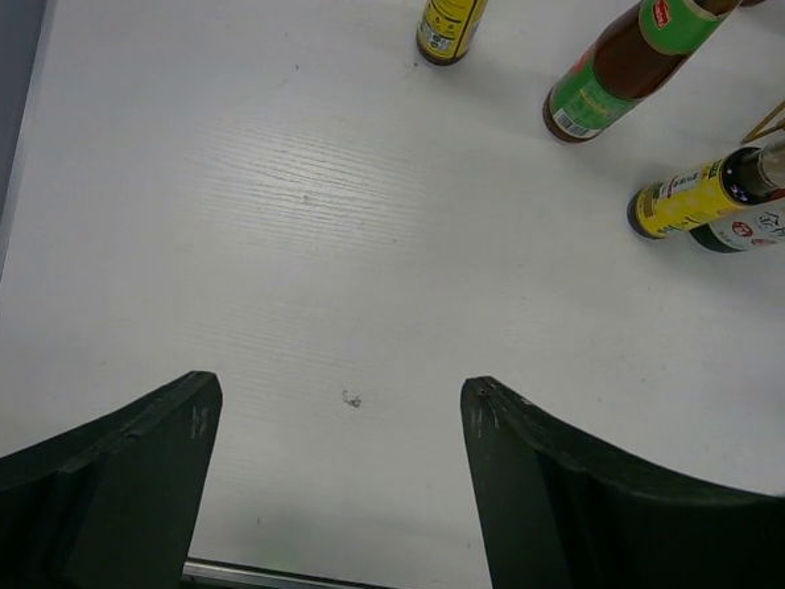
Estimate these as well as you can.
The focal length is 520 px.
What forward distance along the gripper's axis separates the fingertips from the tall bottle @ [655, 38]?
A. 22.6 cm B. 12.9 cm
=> A.
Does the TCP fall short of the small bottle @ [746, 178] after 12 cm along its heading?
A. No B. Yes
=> B.
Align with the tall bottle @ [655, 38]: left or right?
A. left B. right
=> B.
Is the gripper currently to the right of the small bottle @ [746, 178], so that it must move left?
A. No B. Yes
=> A.
